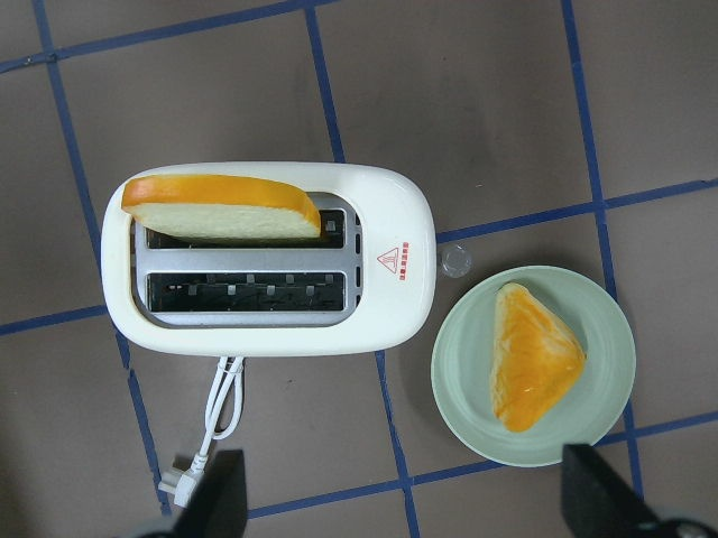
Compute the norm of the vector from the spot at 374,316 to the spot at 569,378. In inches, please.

9.6in

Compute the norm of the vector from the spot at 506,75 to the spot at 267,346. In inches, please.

13.6in

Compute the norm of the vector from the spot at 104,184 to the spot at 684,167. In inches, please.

22.2in

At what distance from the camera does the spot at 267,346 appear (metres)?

0.346m

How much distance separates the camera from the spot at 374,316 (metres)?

0.347m

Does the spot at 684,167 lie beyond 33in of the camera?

No

